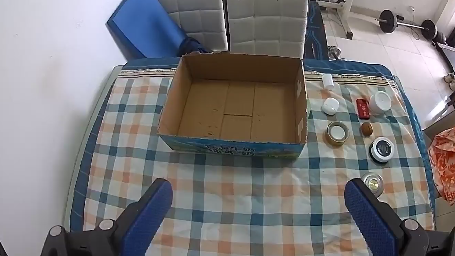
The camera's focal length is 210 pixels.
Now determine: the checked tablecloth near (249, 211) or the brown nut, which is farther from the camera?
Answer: brown nut
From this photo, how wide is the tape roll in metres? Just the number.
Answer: 0.06
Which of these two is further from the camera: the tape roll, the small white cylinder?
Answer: small white cylinder
